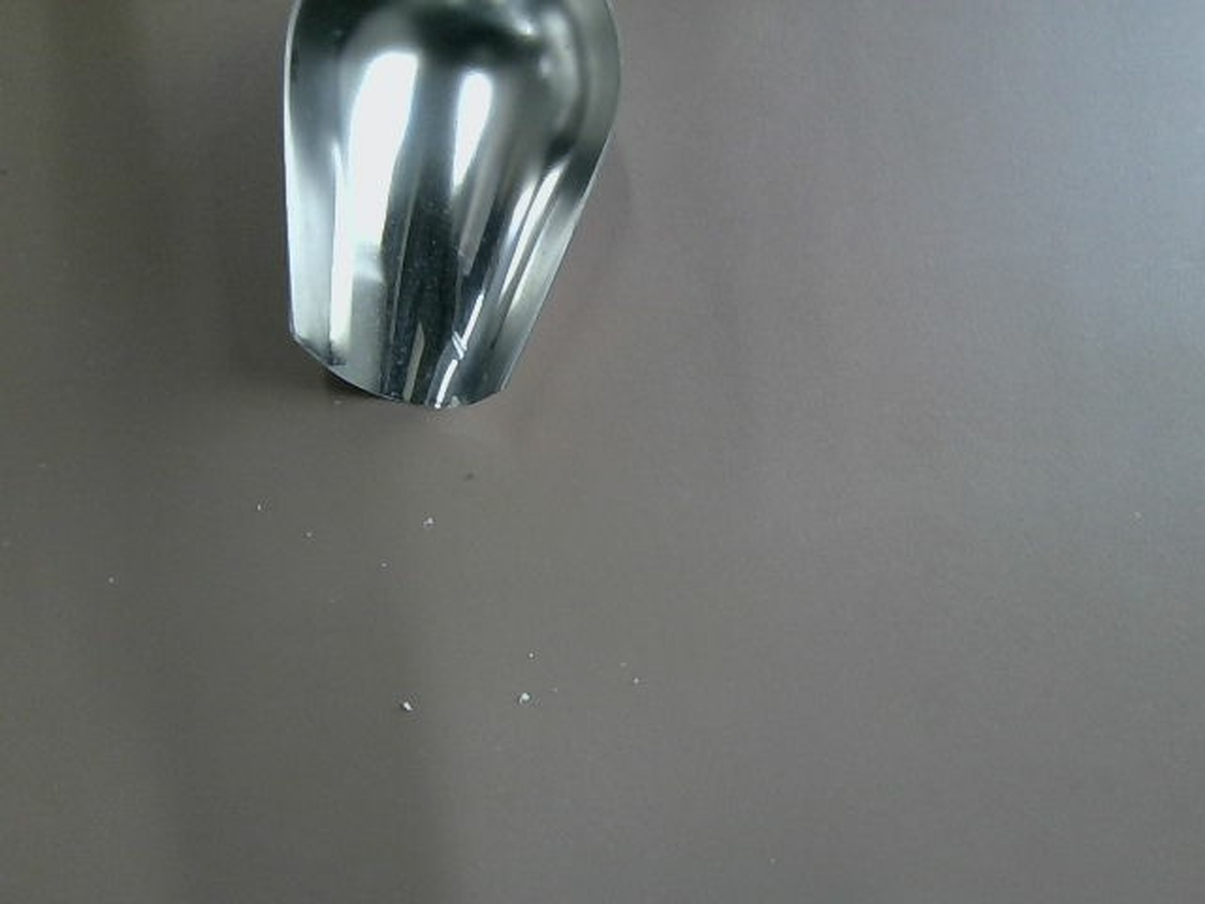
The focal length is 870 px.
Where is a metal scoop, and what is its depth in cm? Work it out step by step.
Position in the image: (449, 121)
Opposite edges: (289, 204), (582, 204)
Apparent span = 582 - 289 = 293 px
Real span ≈ 9.1 cm
Distance from the camera = focal length * real span / apparent span = 870 * 9.1 / 293 = 27.0 cm
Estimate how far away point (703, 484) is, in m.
0.30
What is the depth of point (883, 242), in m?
0.30
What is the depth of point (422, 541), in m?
0.29
